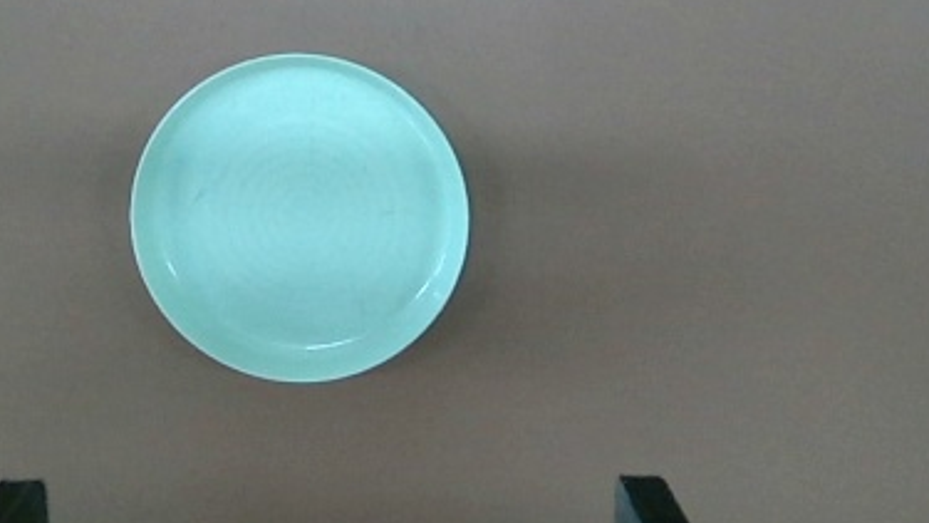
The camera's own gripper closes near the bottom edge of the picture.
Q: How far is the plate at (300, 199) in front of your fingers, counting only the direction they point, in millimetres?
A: About 372 mm
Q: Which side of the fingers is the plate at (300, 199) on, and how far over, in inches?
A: 1.7 in to the left
